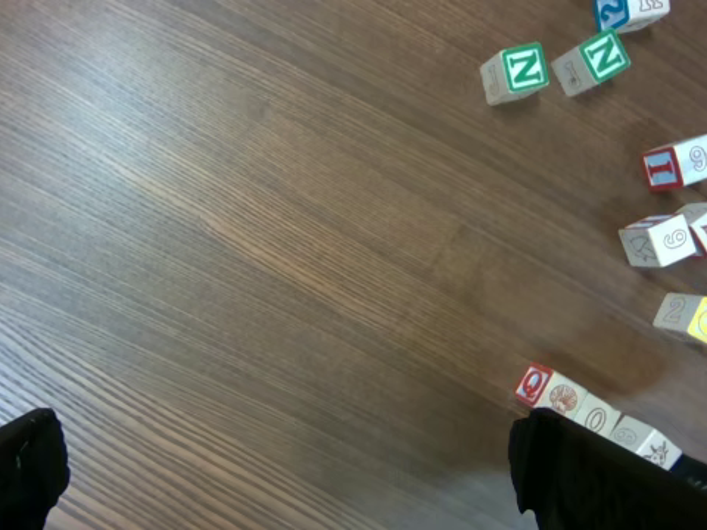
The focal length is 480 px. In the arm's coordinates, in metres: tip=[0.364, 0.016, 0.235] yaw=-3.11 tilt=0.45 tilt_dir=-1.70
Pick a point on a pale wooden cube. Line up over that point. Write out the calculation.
Pale wooden cube: pixel (656, 237)
Where the gripper would land: (265, 308)
Error right in the picture ≈ 0.273 m
Error up in the picture ≈ 0.054 m
Picture right, in the arm's axes = (cos(yaw), sin(yaw)) = (cos(-3.11), sin(-3.11)) = (-1.000, -0.032)
Picture up, in the arm's axes = (-sin(yaw), cos(yaw)) = (0.032, -1.000)
Move = error right × picture right + error up × picture up = 0.273 × (-1.000, -0.032) + 0.054 × (0.032, -1.000) = (-0.271, -0.063) m
Goal = tip + move = (0.364, 0.016) + (-0.271, -0.063) = (0.093, -0.047) m
Distance to move = √((-0.271)² + (-0.063)²) = 0.278 m
Lined up before the move (within 0.02 m)? 0.278 ≥ 0.02, so no
